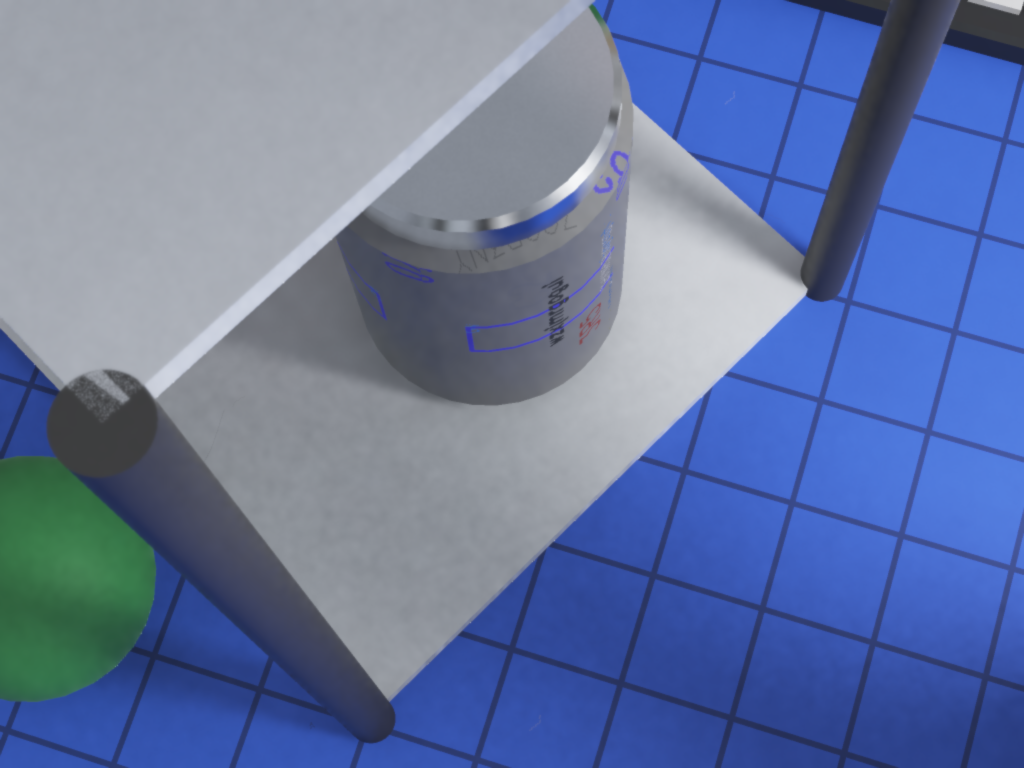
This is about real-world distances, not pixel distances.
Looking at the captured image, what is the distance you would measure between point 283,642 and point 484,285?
0.120m

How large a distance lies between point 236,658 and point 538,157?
19.1 centimetres

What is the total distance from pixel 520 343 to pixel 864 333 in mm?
122

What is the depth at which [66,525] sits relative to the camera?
471mm

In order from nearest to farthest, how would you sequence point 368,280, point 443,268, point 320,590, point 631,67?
point 443,268 → point 368,280 → point 320,590 → point 631,67

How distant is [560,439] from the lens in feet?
1.742

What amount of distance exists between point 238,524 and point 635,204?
0.979 feet

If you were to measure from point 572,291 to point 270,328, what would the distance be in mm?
121

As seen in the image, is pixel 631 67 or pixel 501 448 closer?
pixel 501 448

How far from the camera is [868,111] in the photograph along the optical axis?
0.427 meters

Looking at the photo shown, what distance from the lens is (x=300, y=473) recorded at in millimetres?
531

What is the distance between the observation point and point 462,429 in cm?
53.3

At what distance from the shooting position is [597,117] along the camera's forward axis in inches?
16.25

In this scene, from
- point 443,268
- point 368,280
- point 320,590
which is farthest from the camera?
point 320,590

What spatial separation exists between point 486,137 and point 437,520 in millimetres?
148

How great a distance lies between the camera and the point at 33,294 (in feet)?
0.743

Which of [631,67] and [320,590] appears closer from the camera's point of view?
[320,590]

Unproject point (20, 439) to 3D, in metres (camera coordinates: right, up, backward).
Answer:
(-0.147, -0.017, -0.543)

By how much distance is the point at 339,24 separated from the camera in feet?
0.774

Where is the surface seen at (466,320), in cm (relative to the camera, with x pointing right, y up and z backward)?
(-1.1, 1.6, -45.6)

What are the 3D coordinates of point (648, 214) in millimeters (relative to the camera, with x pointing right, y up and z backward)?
(41, 51, -551)

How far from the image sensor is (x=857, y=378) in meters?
0.540

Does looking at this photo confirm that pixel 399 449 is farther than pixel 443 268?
Yes
